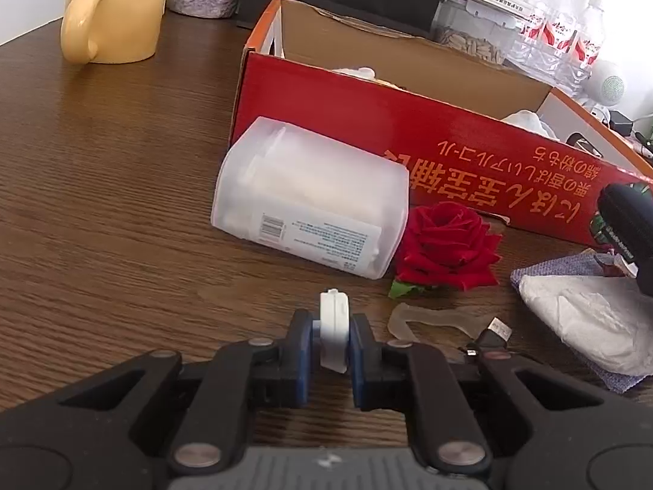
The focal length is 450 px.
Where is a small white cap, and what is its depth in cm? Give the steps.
Position in the image: (333, 323)
Opposite edges: (334, 288), (334, 371)
Apparent span = 371 - 288 = 83 px
True span: about 2.8 cm
Distance = focal length * true span / apparent span = 450 * 2.8 / 83 = 15.2 cm
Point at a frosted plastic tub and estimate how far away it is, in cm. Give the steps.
Position in the image: (309, 203)
Opposite edges: (221, 167), (405, 226)
Apparent span = sqrt((405 - 221)^2 + (226 - 167)^2) = 193 px
True span: about 8.3 cm
Distance = focal length * true span / apparent span = 450 * 8.3 / 193 = 19.4 cm
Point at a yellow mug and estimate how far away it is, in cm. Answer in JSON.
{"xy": [113, 12], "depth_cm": 31.9}
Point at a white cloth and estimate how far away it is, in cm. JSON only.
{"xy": [599, 316], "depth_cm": 18.2}
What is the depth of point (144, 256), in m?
0.18
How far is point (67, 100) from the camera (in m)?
0.28
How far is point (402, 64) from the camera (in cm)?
44.7
